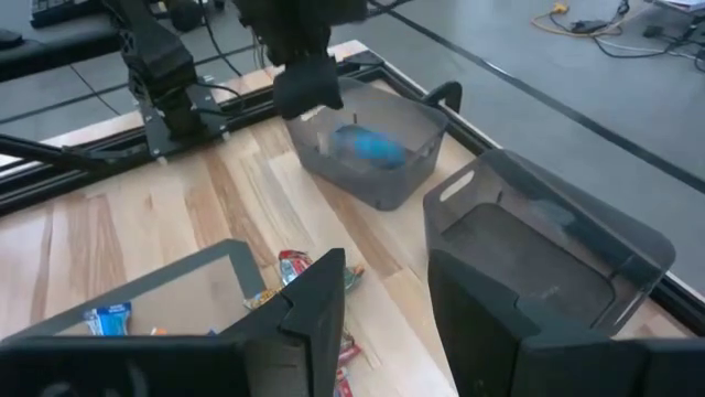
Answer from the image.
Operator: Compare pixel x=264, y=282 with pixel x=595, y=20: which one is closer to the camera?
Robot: Pixel x=264, y=282.
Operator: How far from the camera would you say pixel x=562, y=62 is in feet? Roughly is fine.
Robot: About 8 feet.
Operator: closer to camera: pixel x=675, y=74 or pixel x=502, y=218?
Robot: Pixel x=502, y=218.
